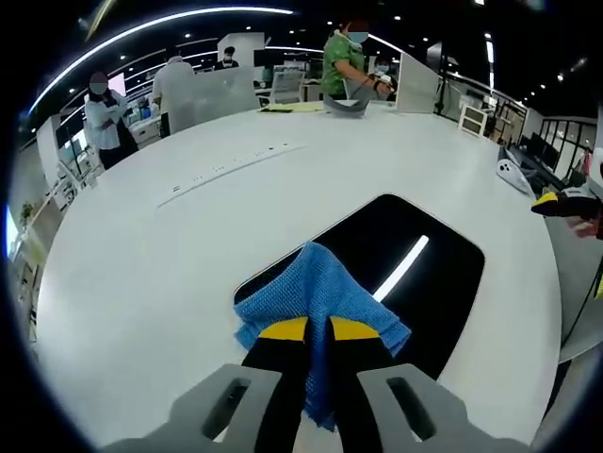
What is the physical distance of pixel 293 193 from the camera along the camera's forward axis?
0.254 meters

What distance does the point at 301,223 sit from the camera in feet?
0.701

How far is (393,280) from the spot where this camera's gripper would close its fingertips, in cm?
7.7

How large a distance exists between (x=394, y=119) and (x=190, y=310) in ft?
2.921

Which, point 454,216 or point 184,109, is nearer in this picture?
point 454,216

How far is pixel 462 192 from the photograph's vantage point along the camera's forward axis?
0.280 metres

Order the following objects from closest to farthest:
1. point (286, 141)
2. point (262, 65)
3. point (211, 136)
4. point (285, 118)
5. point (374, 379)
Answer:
point (374, 379) → point (286, 141) → point (211, 136) → point (285, 118) → point (262, 65)

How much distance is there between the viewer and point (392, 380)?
2.08 inches

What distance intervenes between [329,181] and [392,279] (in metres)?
0.171

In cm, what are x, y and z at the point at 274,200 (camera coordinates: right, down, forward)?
(-4.9, -3.9, 24.3)

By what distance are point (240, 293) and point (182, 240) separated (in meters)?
0.111

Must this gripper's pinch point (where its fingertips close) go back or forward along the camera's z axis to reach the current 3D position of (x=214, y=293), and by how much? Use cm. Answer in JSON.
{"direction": "forward", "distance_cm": 2.5}

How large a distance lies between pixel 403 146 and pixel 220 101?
0.856m

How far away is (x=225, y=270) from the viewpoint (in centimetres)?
16.7

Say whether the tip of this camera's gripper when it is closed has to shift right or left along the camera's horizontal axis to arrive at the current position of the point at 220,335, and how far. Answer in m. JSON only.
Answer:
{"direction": "left", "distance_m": 0.067}

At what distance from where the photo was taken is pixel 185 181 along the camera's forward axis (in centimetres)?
29.1

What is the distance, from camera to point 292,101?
2.303m

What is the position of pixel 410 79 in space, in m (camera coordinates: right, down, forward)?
(0.528, -0.830, 0.758)

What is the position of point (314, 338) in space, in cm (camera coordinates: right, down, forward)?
(0.0, 6.4, 10.8)

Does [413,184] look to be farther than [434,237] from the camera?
Yes

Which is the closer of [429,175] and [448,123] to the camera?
[429,175]

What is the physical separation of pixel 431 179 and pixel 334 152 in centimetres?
18.9

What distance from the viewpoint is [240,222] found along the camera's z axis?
213mm

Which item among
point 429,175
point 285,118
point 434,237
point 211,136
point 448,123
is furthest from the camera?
point 448,123

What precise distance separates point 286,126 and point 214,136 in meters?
0.219

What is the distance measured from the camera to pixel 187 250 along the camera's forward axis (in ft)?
0.596

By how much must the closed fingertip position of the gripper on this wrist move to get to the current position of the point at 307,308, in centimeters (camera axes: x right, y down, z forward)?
(-0.1, -0.3, -0.5)
